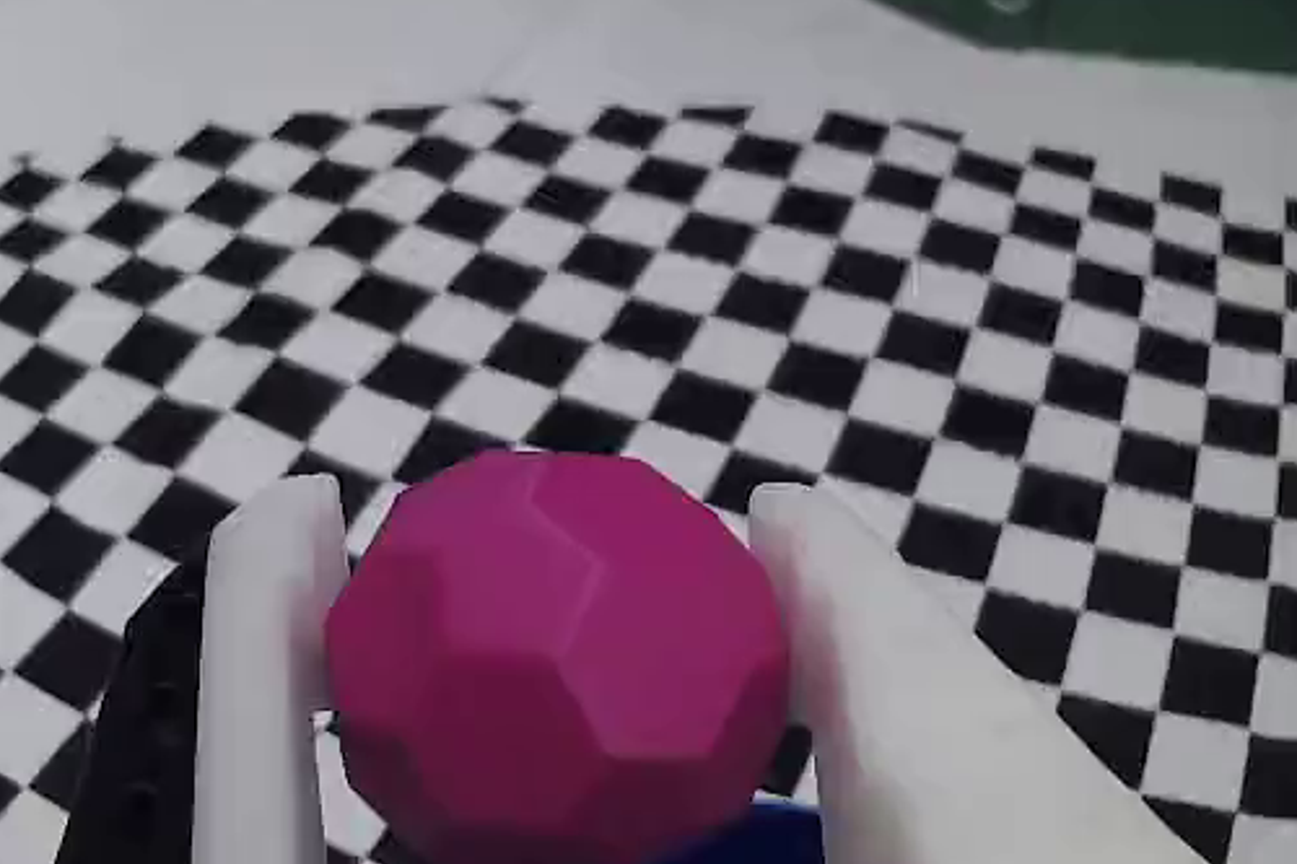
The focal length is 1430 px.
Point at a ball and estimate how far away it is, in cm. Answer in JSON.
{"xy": [559, 639], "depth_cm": 9.1}
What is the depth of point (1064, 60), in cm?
44.5
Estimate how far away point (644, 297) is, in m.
0.337
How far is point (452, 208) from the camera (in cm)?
36.1
